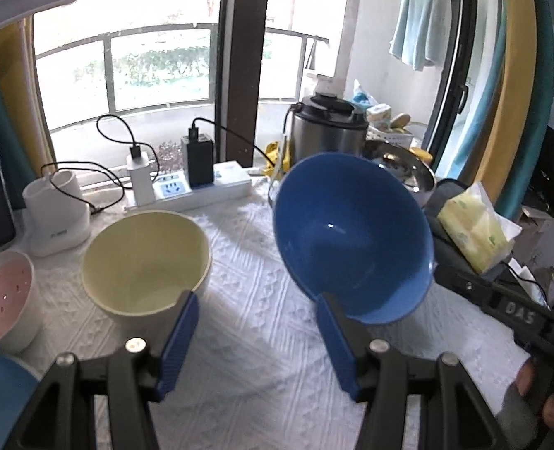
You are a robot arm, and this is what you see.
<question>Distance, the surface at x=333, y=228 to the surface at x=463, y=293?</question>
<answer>15.4 cm</answer>
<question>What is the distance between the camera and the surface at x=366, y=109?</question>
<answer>38.5 cm</answer>
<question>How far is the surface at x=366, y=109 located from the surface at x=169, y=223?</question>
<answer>36.1 cm</answer>
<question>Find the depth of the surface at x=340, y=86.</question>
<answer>195.7 cm</answer>
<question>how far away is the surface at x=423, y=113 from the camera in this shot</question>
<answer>184.1 cm</answer>
